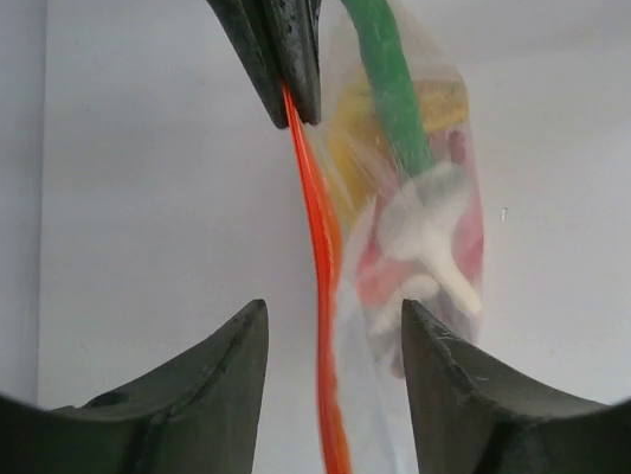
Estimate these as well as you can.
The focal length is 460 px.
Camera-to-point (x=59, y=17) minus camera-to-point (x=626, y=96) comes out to 23.4 cm.
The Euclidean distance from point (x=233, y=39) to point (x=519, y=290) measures 32.0 cm.
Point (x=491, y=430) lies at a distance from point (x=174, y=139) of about 48.9 cm.
